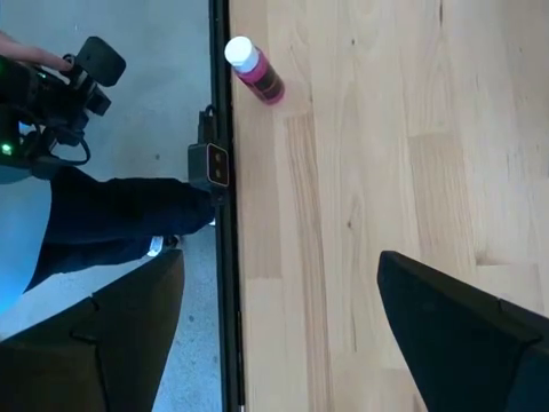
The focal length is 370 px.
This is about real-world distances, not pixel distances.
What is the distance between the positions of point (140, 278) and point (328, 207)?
331 millimetres

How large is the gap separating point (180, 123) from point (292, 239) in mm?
1170

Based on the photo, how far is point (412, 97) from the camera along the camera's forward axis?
386 millimetres

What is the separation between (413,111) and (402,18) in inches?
4.01

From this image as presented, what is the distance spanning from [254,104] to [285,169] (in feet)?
0.294

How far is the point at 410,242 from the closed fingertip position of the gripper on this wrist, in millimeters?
294

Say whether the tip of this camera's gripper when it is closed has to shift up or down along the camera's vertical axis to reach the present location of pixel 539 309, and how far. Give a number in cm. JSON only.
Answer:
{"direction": "down", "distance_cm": 7.2}

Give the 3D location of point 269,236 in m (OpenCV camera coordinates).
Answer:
(-0.007, 0.034, 0.419)

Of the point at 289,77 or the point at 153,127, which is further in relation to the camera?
the point at 153,127

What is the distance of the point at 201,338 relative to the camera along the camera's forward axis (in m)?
1.331

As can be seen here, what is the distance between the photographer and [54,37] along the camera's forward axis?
1.706 m

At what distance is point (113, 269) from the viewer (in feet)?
4.762

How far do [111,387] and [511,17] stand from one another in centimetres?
44.8

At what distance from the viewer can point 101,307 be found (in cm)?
6.8

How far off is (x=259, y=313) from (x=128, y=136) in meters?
1.316

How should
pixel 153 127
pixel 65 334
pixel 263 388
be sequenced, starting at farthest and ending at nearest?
pixel 153 127 → pixel 263 388 → pixel 65 334

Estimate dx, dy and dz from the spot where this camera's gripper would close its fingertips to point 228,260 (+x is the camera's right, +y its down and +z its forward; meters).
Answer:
(-0.058, 0.045, 0.322)

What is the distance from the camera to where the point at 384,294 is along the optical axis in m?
0.104

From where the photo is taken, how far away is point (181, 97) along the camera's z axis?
4.787ft

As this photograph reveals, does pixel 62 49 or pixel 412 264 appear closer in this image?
pixel 412 264

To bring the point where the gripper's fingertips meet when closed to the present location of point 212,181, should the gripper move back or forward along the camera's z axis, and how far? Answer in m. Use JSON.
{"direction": "forward", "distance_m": 0.280}

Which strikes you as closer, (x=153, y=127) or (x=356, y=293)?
(x=356, y=293)

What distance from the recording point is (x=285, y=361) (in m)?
0.400

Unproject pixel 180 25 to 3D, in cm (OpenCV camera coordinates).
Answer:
(-39.0, -74.2, 149.5)

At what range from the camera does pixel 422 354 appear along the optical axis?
8.7cm

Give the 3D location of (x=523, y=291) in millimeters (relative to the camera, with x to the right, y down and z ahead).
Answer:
(219, 75, 342)

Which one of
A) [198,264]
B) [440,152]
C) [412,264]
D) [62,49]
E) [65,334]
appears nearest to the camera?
[65,334]
